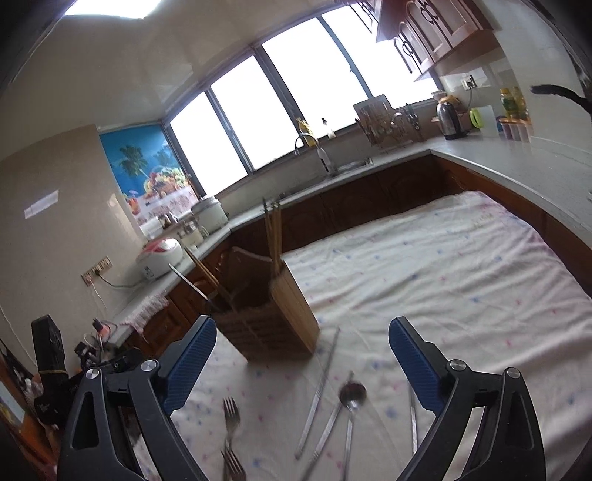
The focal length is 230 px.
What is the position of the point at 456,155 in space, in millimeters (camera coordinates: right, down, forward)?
(607, -379, 674)

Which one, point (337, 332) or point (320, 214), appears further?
point (320, 214)

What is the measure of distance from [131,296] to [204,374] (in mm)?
1264

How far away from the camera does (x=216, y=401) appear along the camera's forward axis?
0.997ft

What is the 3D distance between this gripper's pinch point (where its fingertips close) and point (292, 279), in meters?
0.20

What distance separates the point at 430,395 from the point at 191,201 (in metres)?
2.46

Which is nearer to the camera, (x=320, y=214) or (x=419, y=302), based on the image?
(x=419, y=302)

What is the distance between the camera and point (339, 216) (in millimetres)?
1329

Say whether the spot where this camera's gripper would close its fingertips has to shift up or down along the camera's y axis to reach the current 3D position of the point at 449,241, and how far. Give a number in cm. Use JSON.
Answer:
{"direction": "up", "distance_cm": 6.1}

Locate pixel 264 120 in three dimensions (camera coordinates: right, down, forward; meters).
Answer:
(-0.321, -1.201, 1.785)

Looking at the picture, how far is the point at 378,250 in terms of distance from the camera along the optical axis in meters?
0.48

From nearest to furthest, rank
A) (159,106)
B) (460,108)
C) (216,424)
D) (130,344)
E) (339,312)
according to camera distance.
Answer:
(216,424), (339,312), (130,344), (460,108), (159,106)

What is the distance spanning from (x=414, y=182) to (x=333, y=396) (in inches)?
46.71

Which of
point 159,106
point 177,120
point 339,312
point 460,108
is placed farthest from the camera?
point 177,120

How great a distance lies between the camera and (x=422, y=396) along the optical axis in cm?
6.7

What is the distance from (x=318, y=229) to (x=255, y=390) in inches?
46.29

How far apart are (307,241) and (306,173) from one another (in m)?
0.67

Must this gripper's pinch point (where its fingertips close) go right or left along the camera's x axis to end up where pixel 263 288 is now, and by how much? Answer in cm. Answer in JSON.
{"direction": "left", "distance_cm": 5.8}

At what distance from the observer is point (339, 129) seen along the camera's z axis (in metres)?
1.58

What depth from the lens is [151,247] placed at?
1232mm

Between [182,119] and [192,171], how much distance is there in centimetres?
62.0

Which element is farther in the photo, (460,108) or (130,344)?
(460,108)

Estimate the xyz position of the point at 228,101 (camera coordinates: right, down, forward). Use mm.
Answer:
(-687, -1452, 1747)

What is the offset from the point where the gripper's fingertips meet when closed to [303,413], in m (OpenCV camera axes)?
(0.003, 0.165, 0.106)

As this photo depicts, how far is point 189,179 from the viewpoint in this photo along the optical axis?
7.145 feet

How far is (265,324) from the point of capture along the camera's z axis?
0.31 m

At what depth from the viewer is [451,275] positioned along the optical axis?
0.31 metres
